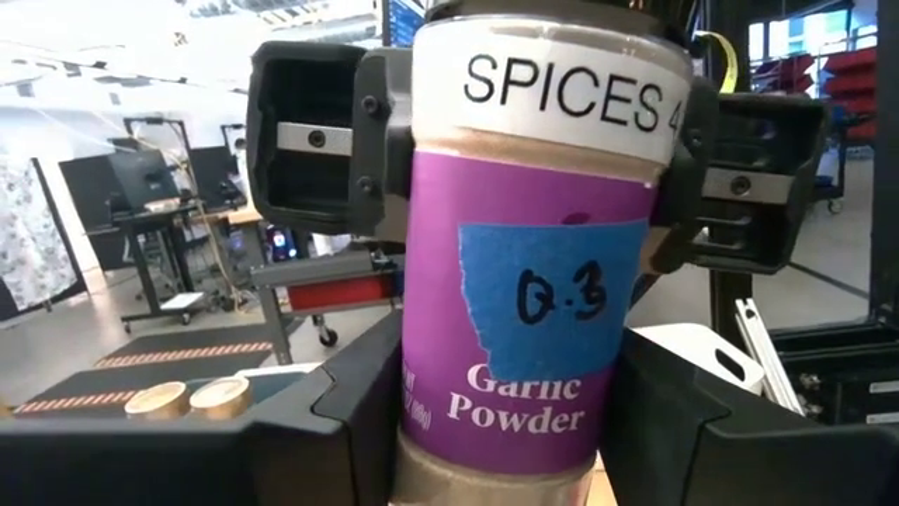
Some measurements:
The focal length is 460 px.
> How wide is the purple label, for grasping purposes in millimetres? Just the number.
36
